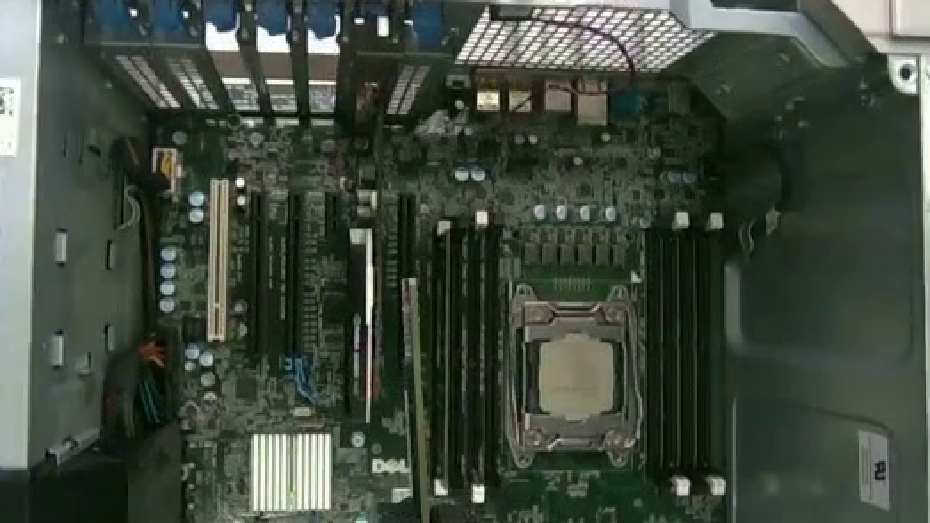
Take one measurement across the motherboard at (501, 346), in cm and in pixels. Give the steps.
True size ≈ 30.0 cm
Edge pixels: (182, 351), (712, 344)
Apparent size = sqrt((712 - 182)^2 + (351 - 344)^2) = 530 px
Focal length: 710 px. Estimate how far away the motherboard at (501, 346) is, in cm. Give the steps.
Depth = focal length * true size / apparent size = 710 * 30.0 / 530 = 40.2 cm
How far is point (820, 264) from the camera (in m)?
0.333
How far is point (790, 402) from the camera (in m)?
0.352
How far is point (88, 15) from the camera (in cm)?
27.6
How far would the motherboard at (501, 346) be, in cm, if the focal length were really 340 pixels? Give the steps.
Depth = focal length * true size / apparent size = 340 * 30.0 / 530 = 19.2 cm
